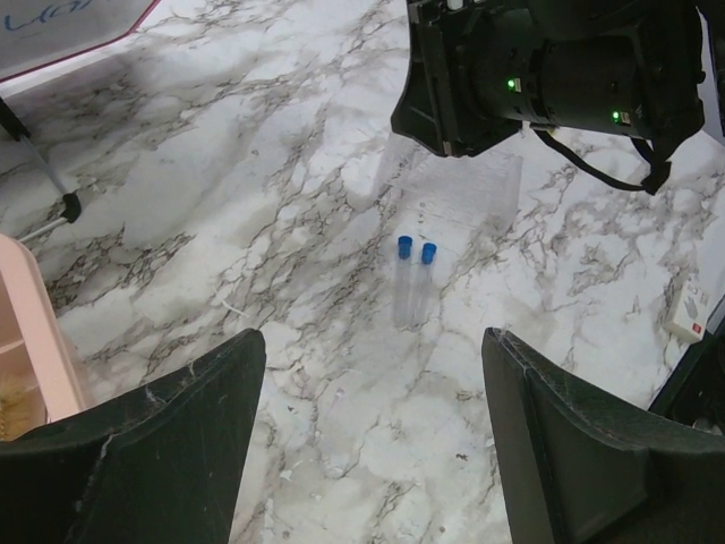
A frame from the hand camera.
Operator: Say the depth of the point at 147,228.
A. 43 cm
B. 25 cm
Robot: A
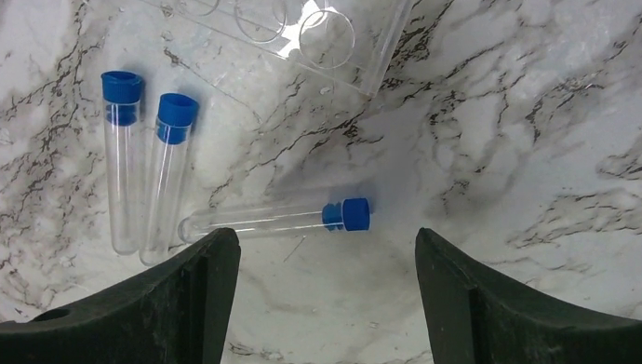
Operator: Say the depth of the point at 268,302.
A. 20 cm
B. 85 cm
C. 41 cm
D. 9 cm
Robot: A
